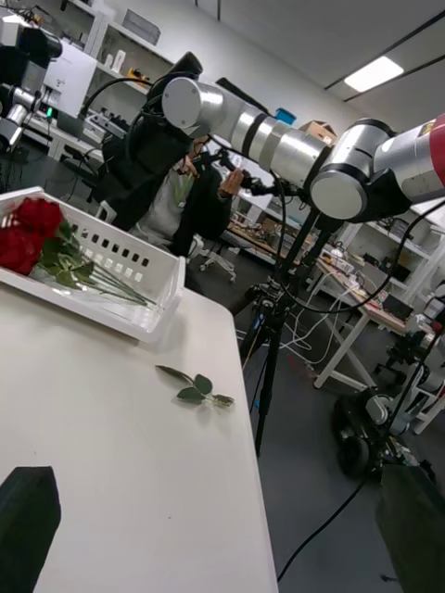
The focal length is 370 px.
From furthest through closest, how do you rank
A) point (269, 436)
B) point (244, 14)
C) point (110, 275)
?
point (244, 14)
point (269, 436)
point (110, 275)

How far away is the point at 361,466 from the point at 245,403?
5.404 ft

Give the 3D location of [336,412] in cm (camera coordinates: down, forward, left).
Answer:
(76.1, 237.0, -75.5)

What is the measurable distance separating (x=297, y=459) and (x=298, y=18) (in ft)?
14.271

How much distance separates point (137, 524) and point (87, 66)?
9.575ft

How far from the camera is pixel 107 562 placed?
32.7 centimetres

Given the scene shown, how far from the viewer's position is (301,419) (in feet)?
7.484

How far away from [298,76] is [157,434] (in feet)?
18.451

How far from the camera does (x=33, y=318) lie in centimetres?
58.4

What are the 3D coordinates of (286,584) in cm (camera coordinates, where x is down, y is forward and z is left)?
(103.9, 129.5, -23.9)

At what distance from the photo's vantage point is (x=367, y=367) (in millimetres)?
3461

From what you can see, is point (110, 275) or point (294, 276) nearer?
point (110, 275)

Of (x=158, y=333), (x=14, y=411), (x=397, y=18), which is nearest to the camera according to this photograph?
(x=14, y=411)

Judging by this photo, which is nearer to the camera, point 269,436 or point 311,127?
point 269,436

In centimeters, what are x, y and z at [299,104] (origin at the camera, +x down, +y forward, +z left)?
(-270.8, 506.7, -111.3)

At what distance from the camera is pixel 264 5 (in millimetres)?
3931

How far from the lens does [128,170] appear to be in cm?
62.0

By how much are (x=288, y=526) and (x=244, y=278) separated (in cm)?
326.6

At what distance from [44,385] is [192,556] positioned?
0.892ft

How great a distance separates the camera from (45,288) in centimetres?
60.0

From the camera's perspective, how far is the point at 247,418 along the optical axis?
2.085 ft

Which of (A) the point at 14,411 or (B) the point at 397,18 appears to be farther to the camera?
(B) the point at 397,18

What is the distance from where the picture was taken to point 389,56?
3702 mm
